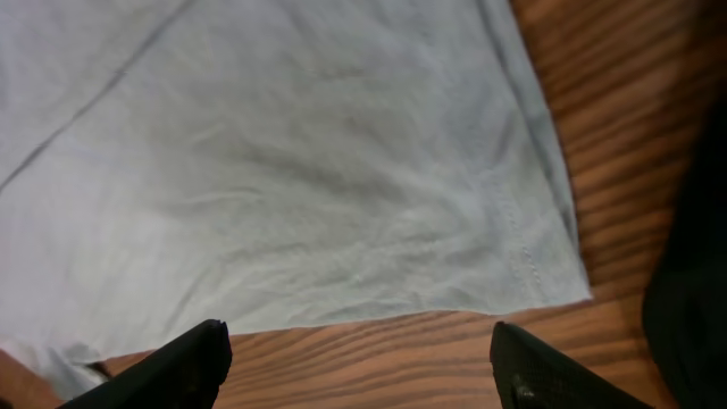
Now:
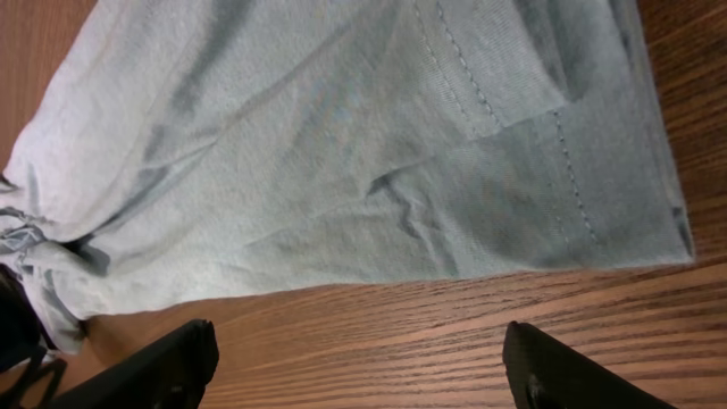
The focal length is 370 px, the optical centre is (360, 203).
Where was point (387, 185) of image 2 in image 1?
moved
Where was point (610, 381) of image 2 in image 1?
on the gripper
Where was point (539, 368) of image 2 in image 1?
on the gripper
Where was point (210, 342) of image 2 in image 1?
on the gripper
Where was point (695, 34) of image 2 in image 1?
moved
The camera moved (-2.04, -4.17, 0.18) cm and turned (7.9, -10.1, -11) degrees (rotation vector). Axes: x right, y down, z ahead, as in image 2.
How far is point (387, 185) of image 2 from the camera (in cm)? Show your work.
Same point in image 1: it moved, so can't triangulate
Depth ~ 13.2 cm
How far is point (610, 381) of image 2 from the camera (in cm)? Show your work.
Same point in image 1: it moves with the camera, so can't triangulate
Depth ~ 6.2 cm
